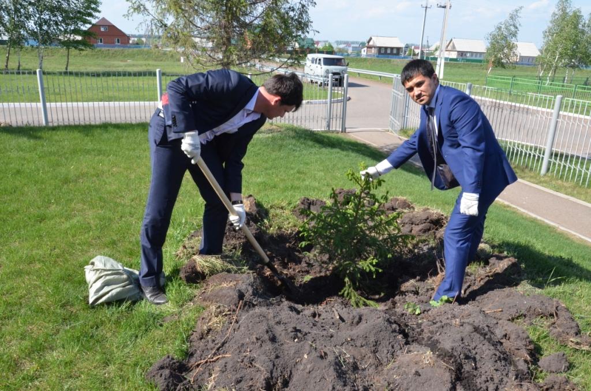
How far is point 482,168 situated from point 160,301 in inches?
106

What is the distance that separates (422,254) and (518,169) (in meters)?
8.11

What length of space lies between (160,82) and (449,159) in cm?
899

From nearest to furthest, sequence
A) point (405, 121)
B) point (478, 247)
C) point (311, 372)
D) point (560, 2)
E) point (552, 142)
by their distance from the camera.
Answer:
point (311, 372) < point (478, 247) < point (552, 142) < point (405, 121) < point (560, 2)

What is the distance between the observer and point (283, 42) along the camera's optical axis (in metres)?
10.4

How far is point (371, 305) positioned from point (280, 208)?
2143 millimetres

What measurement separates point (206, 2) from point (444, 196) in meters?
6.26

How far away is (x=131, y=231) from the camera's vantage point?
5.04 metres

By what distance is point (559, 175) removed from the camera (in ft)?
35.1

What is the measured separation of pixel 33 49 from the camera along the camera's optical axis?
1682 inches

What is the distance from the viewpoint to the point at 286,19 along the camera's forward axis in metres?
10.2

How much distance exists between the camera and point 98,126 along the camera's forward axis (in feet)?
32.0

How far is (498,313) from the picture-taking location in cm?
352

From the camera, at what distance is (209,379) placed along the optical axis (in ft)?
8.80

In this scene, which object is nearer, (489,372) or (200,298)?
(489,372)

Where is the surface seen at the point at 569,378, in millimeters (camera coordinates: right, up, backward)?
(1731, -1156, -2916)

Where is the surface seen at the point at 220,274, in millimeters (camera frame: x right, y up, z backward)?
(-604, -641, -3734)

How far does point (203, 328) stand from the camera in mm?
3133

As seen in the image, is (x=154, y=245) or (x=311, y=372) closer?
(x=311, y=372)

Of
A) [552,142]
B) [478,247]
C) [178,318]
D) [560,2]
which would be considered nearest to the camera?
[178,318]

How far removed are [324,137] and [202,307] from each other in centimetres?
908

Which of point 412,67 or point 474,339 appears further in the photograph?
point 412,67

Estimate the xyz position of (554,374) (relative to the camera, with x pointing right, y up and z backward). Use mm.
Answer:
(1647, -1138, -2936)
